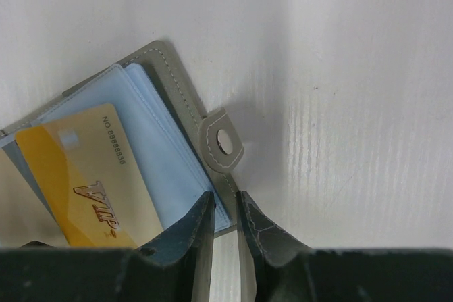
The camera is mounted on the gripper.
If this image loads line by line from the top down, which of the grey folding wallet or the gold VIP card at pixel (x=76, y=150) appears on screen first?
The gold VIP card
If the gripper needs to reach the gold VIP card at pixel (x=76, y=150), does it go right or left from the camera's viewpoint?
Left
